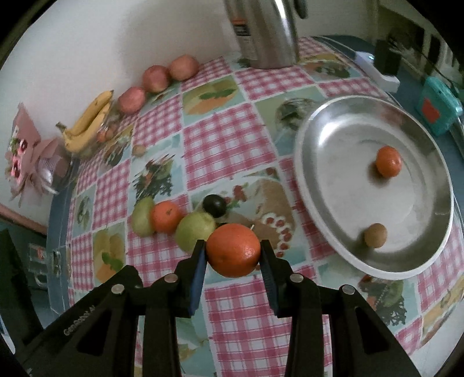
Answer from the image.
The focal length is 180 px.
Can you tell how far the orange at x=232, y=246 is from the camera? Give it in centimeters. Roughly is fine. Along the camera's viewing axis, the orange at x=232, y=246 is 10 cm out.
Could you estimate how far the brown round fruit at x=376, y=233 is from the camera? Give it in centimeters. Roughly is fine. The brown round fruit at x=376, y=233 sits 13 cm from the camera.
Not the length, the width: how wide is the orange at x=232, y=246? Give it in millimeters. The width across the orange at x=232, y=246 works out to 34 mm.
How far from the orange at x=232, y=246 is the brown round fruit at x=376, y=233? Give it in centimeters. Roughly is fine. The Euclidean distance from the brown round fruit at x=376, y=233 to the orange at x=232, y=246 measures 14 cm.
